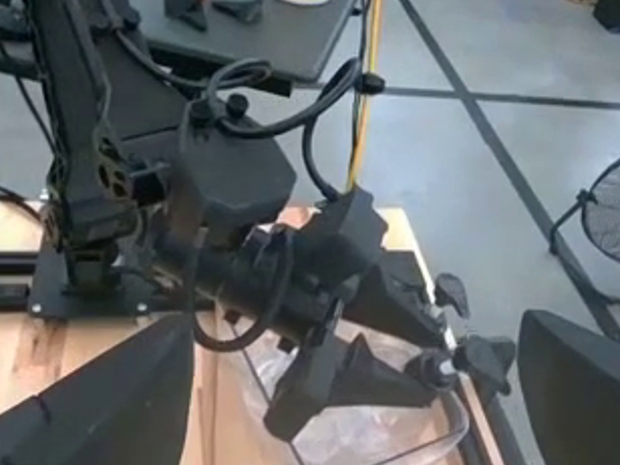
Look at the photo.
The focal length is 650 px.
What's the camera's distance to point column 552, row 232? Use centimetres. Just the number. 230.3
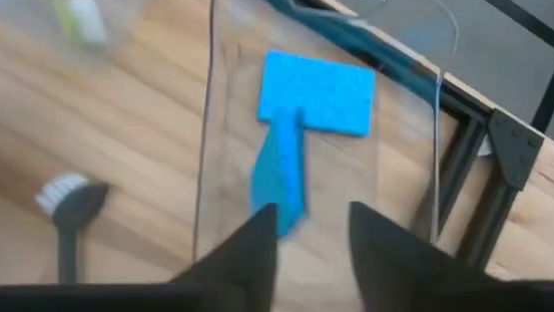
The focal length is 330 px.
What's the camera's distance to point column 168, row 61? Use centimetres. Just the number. 30.3
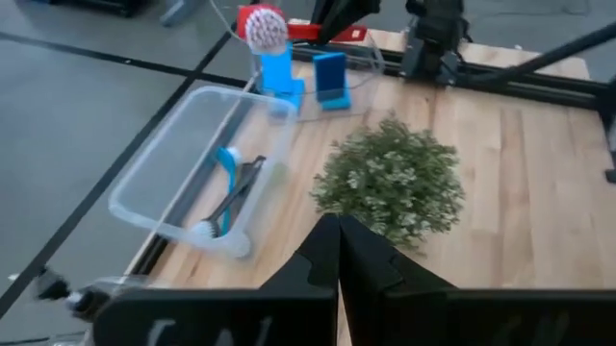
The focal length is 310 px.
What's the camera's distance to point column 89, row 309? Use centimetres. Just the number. 30.1
